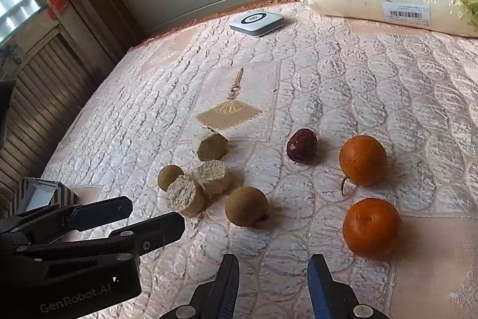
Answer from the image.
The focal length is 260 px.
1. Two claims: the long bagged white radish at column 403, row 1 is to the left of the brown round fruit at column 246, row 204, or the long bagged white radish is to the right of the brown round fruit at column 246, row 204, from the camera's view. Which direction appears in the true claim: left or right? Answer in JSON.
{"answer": "right"}
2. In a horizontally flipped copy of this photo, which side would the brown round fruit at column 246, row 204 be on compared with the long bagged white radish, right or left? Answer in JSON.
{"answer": "right"}
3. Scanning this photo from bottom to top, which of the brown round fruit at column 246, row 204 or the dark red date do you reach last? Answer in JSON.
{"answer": "the dark red date"}
